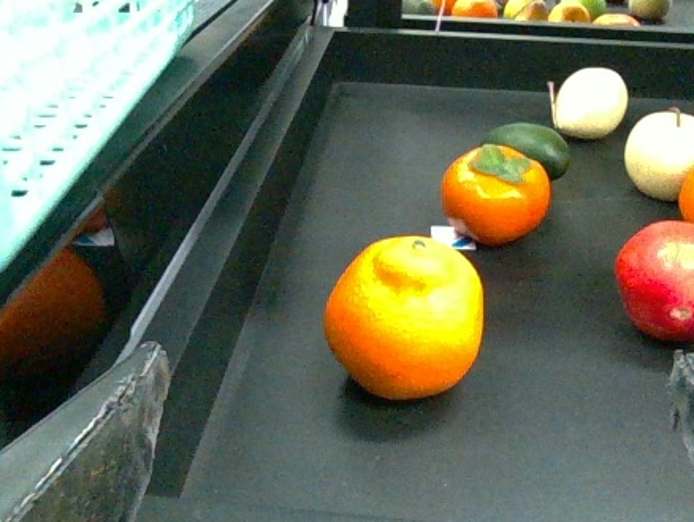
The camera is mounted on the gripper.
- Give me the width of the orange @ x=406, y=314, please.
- Approx. 0.099 meters.
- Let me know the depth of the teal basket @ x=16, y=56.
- Approx. 0.216 meters.
